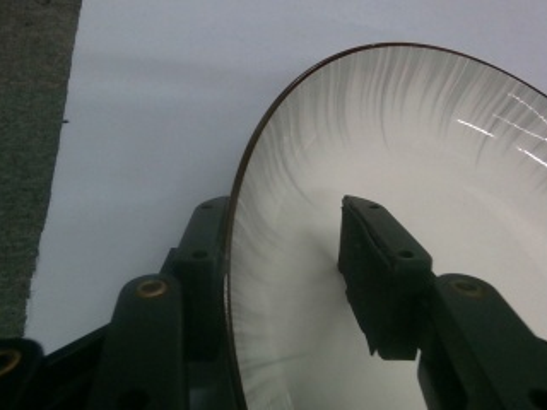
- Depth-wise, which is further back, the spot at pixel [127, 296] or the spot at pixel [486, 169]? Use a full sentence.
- Of the spot at pixel [127, 296] and the spot at pixel [486, 169], the one with the larger depth is the spot at pixel [486, 169].
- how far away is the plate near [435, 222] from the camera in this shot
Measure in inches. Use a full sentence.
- In this image, the depth of the plate near [435, 222] is roughly 5.8 inches.
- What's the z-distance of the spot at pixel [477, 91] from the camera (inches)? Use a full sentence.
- The spot at pixel [477, 91] is at a depth of 5.9 inches.
